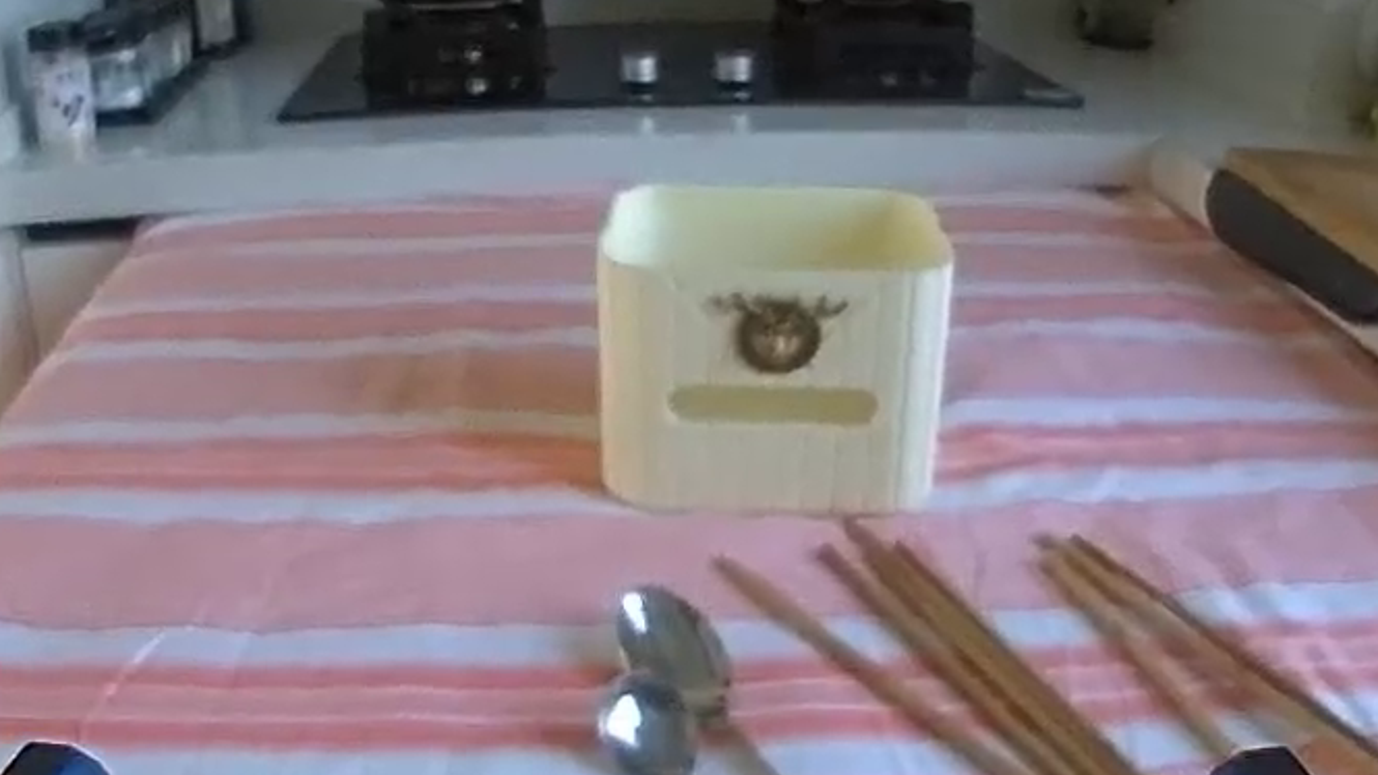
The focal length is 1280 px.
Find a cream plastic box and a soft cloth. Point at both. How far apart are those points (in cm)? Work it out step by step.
Cream plastic box: pixel (776, 380), depth: about 58.4 cm
Soft cloth: pixel (295, 597), depth: about 54.6 cm
Difference across the image: about 23.4 cm
Depth difference = 58.4 - 54.6 = 3.8 cm
Distance = sqrt(difference across the image^2 + depth difference^2) = sqrt(23.4^2 + 3.8^2) = 23.7 cm
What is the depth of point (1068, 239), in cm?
96.9
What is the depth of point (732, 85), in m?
1.175
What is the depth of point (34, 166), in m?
1.011
